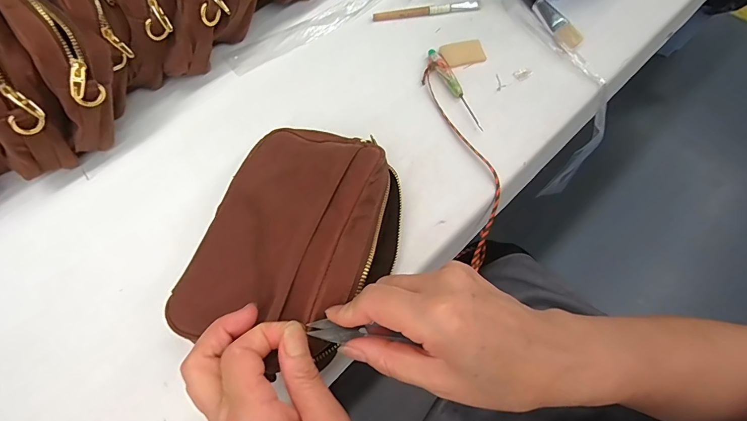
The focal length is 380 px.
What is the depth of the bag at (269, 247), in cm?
28.9
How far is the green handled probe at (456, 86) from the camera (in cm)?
39.6
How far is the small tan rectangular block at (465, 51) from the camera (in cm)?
42.1
